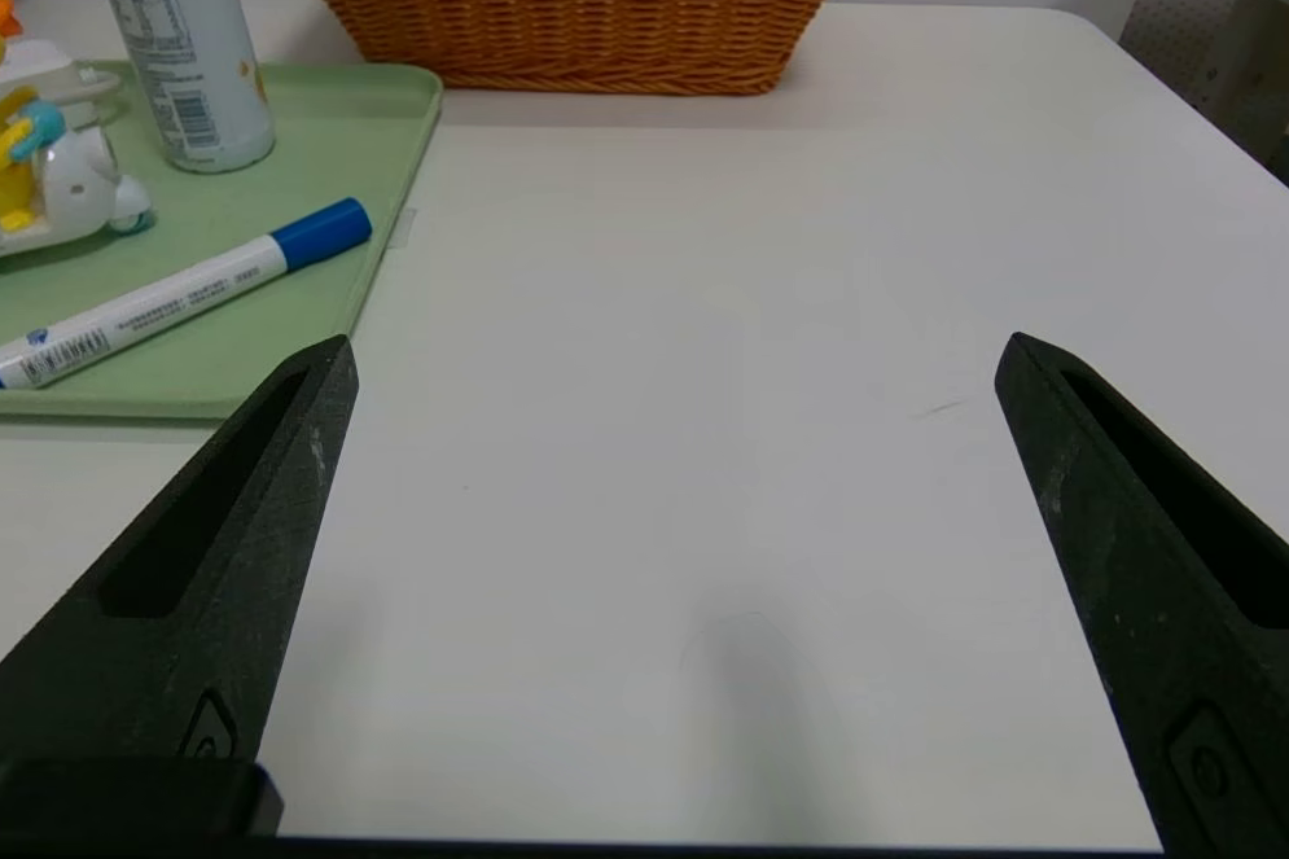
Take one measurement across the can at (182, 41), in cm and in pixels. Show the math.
Real size ≈ 4.9 cm
Endpoints: (129, 56), (245, 24)
Size in the image = √((245 - 129)² + (56 - 24)²) = 120 px
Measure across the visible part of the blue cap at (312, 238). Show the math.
Real size ≈ 3.5 cm
Endpoints: (283, 252), (366, 215)
Size in the image = √((366 - 283)² + (252 - 215)²) = 91 px
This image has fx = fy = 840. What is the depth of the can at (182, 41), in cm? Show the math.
Distance from the camera = focal length · real size / size in the image = 840 · 4.9 / 120 = 34.3 cm
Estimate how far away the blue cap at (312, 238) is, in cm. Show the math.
Distance from the camera = focal length · real size / size in the image = 840 · 3.5 / 91 = 32.3 cm
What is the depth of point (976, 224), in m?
0.36
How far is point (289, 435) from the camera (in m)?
0.10
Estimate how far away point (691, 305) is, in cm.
31.3
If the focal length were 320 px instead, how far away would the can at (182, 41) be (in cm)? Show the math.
Distance from the camera = focal length · real size / size in the image = 320 · 4.9 / 120 = 13.1 cm
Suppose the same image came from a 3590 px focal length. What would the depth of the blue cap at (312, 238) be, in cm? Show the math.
Distance from the camera = focal length · real size / size in the image = 3590 · 3.5 / 91 = 138.1 cm
